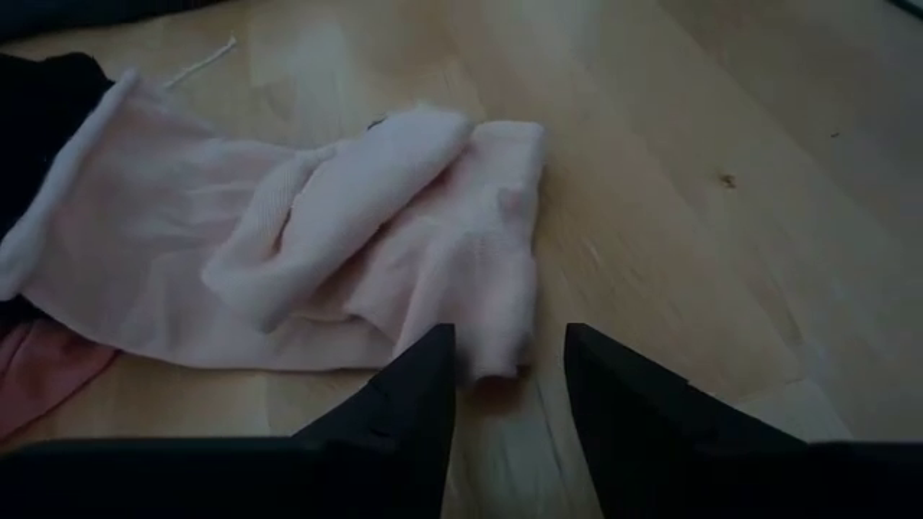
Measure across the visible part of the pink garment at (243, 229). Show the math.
Actual span ~ 12.1 cm
Edges: (34, 204), (534, 264)
Span in the image = sqrt((534 - 34)**2 + (264 - 204)**2) = 504 px
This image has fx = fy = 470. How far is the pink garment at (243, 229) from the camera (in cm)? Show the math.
Depth = focal length * actual span / span in the image = 470 * 12.1 / 504 = 11.3 cm
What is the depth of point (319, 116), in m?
0.18
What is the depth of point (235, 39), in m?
0.22
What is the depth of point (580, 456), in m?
0.11
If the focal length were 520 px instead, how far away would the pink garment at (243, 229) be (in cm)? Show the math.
Depth = focal length * actual span / span in the image = 520 * 12.1 / 504 = 12.5 cm
